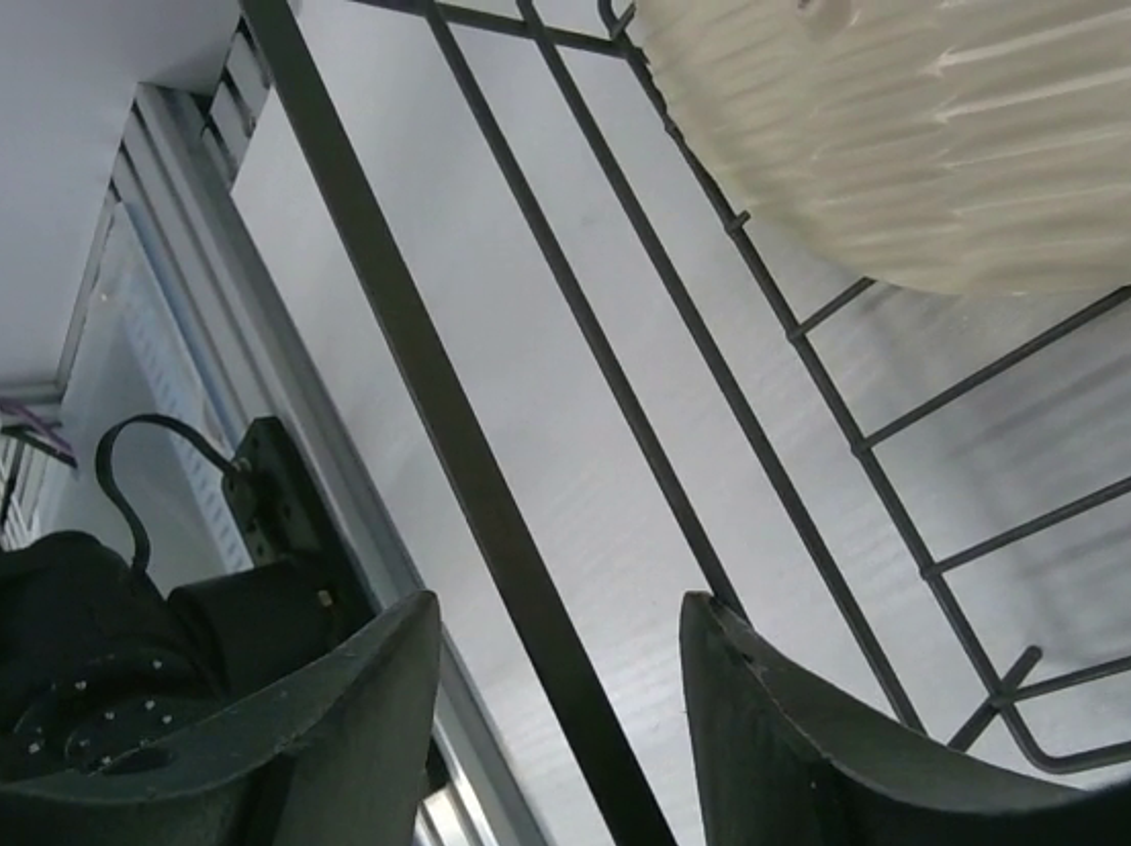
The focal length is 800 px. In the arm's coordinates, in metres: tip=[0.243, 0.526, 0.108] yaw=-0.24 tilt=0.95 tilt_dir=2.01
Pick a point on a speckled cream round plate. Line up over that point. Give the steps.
Speckled cream round plate: at (945, 144)
Where the gripper would land: (786, 525)
Error right in the image ≈ 0.046 m
Error up in the image ≈ 0.084 m
Image right, in the arm's axes = (cos(yaw), sin(yaw)) = (cos(-0.24), sin(-0.24)) = (0.971, -0.238)
Image up, in the arm's axes = (-sin(yaw), cos(yaw)) = (0.238, 0.971)
Move = error right × image right + error up × image up = 0.046 × (0.971, -0.238) + 0.084 × (0.238, 0.971) = (0.065, 0.071) m
Goal = tip + move = (0.243, 0.526) + (0.065, 0.071) = (0.308, 0.597) m
Length of the move = √(0.065² + 0.071²) = 0.096 m
Lined up to begin with (within 0.02 m)? 0.096 ≥ 0.02, so no
